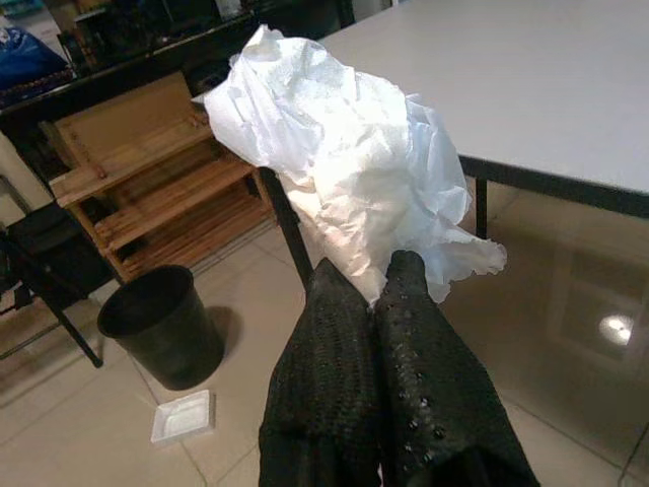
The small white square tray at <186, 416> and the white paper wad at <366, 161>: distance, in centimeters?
105.5
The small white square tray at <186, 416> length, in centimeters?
15.0
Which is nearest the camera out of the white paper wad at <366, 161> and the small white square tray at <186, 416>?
white paper wad
